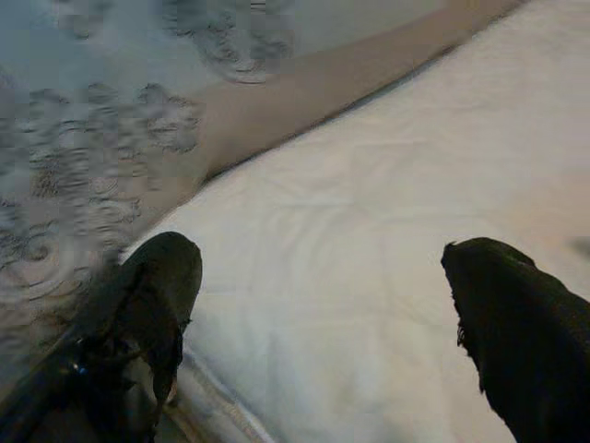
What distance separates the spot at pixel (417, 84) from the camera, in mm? 495 millimeters
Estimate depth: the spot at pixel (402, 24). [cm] 52.6 centimeters
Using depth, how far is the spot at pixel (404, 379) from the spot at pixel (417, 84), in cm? 39.9 centimeters
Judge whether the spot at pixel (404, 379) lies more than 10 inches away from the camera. No
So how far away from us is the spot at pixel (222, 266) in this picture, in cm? 29.6 centimeters
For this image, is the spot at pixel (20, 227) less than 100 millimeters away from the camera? No
